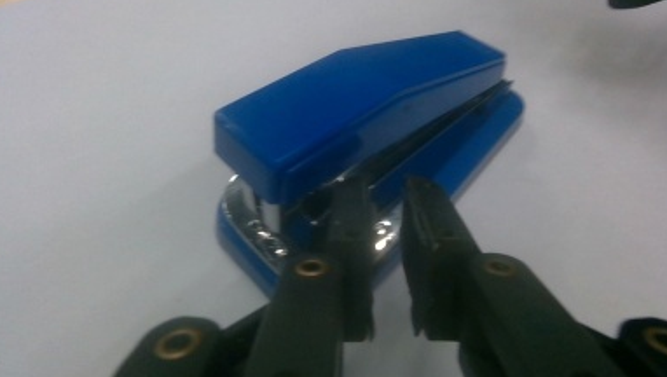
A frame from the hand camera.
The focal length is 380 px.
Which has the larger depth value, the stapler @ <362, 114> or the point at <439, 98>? My answer is the point at <439, 98>.
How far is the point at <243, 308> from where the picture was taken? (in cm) About 11.8 centimeters from the camera.
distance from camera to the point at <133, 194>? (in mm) The depth is 141 millimeters.
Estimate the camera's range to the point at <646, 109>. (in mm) About 181 millimeters from the camera.
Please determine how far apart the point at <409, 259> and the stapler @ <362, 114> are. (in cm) Roughly 3.6 centimeters.
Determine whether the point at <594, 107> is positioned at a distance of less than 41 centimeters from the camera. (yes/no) Yes.
